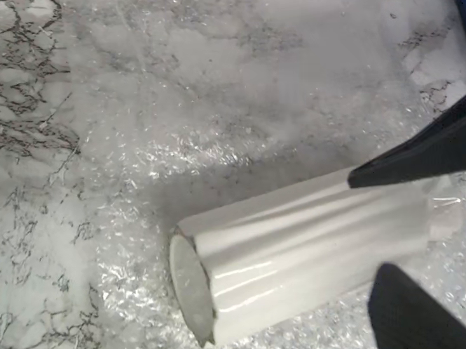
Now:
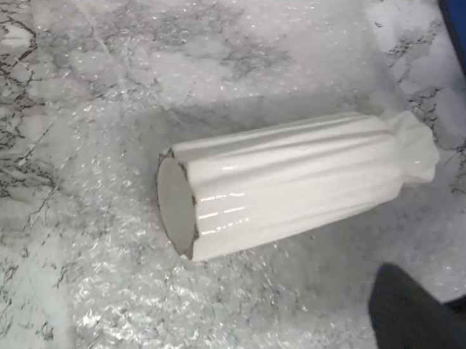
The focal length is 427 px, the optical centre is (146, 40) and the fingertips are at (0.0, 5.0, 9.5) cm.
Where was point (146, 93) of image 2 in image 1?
[164, 68]
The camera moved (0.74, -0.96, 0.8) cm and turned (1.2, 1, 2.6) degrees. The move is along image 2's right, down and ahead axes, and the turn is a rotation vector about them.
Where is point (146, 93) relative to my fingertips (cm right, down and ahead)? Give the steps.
Same point in image 1: (164, 68)
Lens distortion: small, but non-square pixels can throw off triangulation
Depth by eye ≈ 28.2 cm
Right of the camera ≈ 0.0 cm
Down from the camera ≈ 3.3 cm
From the fingertips = (right, down, depth) - fingertips = (0.0, 3.3, 28.2) - (0.0, 5.0, 9.5) = (0.0, -1.7, 18.7) cm
Is that point where the fingertips would close? no
